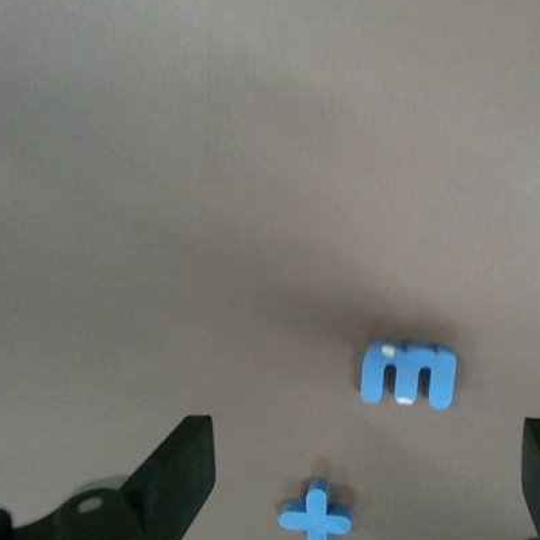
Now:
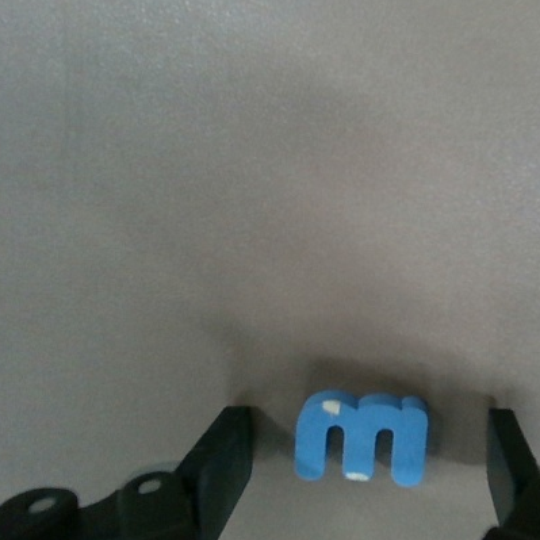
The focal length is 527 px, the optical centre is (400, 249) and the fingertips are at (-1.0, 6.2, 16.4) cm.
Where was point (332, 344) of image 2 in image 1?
[386, 305]
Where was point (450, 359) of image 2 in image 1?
[472, 318]
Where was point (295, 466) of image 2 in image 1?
[361, 393]
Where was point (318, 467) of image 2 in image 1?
[377, 394]
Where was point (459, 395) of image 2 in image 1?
[478, 344]
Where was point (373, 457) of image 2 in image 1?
[416, 387]
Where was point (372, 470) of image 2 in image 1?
[416, 396]
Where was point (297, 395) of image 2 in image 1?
[361, 341]
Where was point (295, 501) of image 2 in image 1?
[360, 418]
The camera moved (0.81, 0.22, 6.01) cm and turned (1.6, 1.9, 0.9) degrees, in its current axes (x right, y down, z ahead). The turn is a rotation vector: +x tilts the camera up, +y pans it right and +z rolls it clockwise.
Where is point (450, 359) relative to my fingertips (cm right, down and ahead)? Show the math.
Match in image 1: (472, 318)
Lens distortion: small
With the camera's turn undone = (472, 318) rotated by (-1.6, -1.9, -0.9) degrees = (456, 332)
Parallax in y = 332 - 359 = -27 px
Pixels from centre = 332 - 249 = 83 px
Depth = (focal length * move down - pixels from centre * move ahead) / parallax = (527 * 0.22 - 83 * 6.01) / (-27) = (115.94 - 498.83) / (-27) = -382.89 / (-27) = 14.2 cm
Right of the camera = (x - centre x) * depth / focal length = (450 - 400) * 14.2 / 527 = 1.3 cm
Down from the camera = (y - centre y) * depth / focal length = (359 - 249) * 14.2 / 527 = 3.0 cm
From the fingertips = (right, down, depth) - fingertips = (1.3, 3.0, 14.2) - (-1.0, 6.2, 16.4) = (2.3, -3.2, -2.2) cm
Would the fingertips close on that exact spot? no
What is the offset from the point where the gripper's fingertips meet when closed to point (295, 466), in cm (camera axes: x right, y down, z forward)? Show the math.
Match in image 1: (361, 393)
Lens distortion: small
With the camera's turn undone = (361, 393) rotated by (-1.6, -1.9, -0.9) degrees = (345, 410)
Parallax in y = 410 - 466 = -56 px
Pixels from centre = 410 - 249 = 161 px
Depth = (focal length * move down - pixels from centre * move ahead) / parallax = (527 * 0.22 - 161 * 6.01) / (-56) = (115.94 - 967.61) / (-56) = -851.67 / (-56) = 15.2 cm
Right of the camera = (x - centre x) * depth / focal length = (295 - 400) * 15.2 / 527 = -3.0 cm
Down from the camera = (y - centre y) * depth / focal length = (466 - 249) * 15.2 / 527 = 6.3 cm
From the fingertips = (right, down, depth) - fingertips = (-3.0, 6.3, 15.2) - (-1.0, 6.2, 16.4) = (-2.0, 0.1, -1.2) cm
Would the fingertips close on that exact spot? maybe
